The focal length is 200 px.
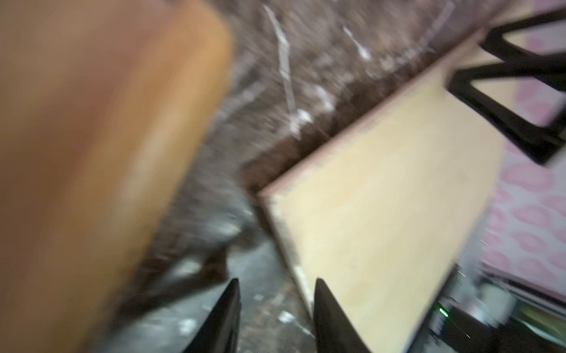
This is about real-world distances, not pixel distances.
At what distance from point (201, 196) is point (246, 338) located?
3.56 inches

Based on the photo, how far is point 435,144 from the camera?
19.3 centimetres

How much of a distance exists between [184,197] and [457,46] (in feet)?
0.886

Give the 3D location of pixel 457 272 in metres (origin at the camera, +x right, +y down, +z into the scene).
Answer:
(0.357, 0.179, 0.390)

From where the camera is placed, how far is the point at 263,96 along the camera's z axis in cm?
9.1

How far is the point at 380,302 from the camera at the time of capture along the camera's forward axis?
206 millimetres

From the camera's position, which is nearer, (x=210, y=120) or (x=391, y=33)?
(x=210, y=120)

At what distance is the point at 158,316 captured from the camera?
0.086m

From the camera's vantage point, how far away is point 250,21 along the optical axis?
0.266ft

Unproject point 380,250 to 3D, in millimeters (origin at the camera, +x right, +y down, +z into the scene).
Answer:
(93, 62, 177)

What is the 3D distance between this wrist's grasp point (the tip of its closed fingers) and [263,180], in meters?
0.049

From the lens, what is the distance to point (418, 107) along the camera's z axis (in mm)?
161

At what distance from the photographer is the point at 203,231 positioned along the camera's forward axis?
89 millimetres

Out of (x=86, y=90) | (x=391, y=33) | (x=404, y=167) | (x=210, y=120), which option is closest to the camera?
(x=86, y=90)

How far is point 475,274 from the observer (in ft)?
1.779

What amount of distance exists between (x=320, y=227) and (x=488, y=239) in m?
0.719

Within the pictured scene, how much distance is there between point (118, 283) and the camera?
0.074 metres

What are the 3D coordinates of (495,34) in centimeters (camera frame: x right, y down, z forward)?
(19.3, -11.7, 17.4)

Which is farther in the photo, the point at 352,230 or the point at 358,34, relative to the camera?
the point at 352,230

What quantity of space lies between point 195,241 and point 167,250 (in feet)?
0.036

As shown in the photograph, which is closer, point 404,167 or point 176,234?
point 176,234

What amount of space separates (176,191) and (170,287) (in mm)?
41

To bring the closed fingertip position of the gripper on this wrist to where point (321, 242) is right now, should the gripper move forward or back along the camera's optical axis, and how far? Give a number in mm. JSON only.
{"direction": "forward", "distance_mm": 34}

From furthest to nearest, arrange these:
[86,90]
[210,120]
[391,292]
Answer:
[391,292]
[210,120]
[86,90]

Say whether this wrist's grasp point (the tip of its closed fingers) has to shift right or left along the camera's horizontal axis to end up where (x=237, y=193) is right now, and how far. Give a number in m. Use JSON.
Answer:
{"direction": "left", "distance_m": 0.019}

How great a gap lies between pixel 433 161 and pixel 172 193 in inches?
9.28

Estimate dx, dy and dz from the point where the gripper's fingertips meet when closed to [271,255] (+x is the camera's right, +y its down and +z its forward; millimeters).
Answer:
(-3, -7, 20)
